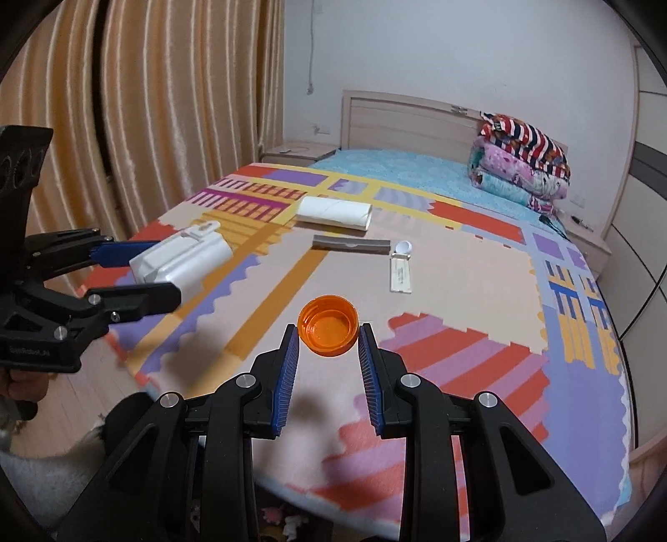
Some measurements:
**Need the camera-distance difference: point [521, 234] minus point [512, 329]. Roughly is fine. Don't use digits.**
six inches

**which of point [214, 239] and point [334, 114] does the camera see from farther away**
point [334, 114]

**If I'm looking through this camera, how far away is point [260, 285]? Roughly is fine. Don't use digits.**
eleven inches

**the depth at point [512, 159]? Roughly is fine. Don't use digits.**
forty-three inches

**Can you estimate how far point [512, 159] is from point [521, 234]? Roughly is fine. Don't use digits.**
forty-five inches

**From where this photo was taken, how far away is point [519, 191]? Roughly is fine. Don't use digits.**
forty-six inches

